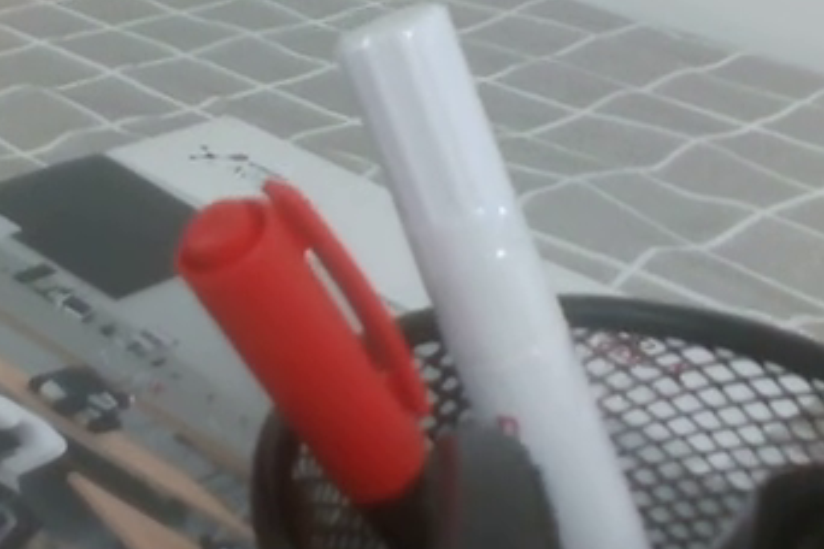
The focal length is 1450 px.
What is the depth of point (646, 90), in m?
0.58
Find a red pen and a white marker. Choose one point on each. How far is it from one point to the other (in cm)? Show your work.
Red pen: pixel (343, 386), depth ≈ 15.9 cm
White marker: pixel (478, 261), depth ≈ 17.4 cm
Gap across the image ≈ 2.2 cm
Depth gap = 17.4 - 15.9 = 1.5 cm
Straight-line distance = sqrt(gap across the image^2 + depth gap^2) = sqrt(2.2^2 + 1.5^2) = 2.7 cm
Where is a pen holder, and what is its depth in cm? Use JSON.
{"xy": [680, 376], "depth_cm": 20.0}
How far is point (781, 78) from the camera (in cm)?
60.4
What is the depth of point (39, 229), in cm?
39.1
